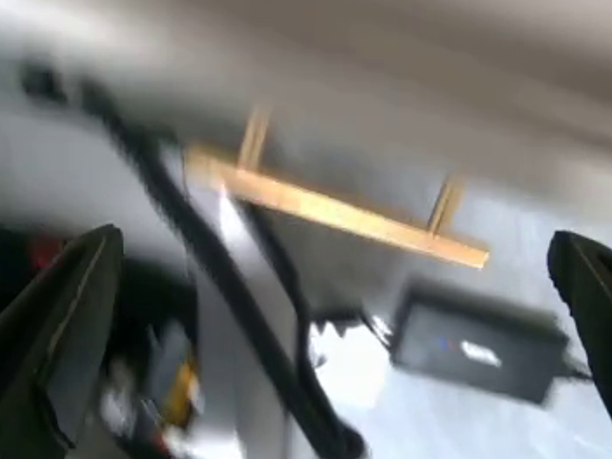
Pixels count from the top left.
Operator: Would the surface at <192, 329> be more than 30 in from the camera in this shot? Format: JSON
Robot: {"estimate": false}
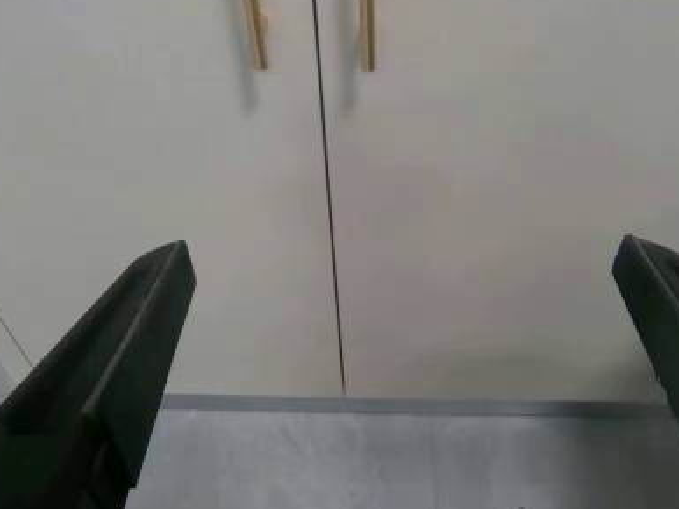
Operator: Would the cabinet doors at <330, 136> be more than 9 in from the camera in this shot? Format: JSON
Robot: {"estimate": true}
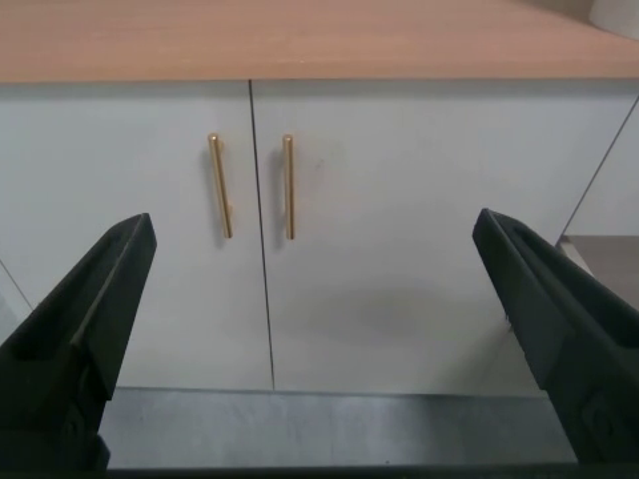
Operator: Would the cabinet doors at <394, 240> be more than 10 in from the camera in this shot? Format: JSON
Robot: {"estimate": true}
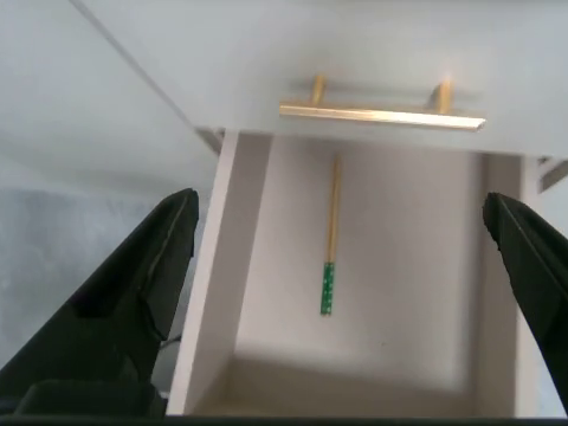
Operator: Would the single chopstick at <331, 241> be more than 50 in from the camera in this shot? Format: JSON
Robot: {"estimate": false}
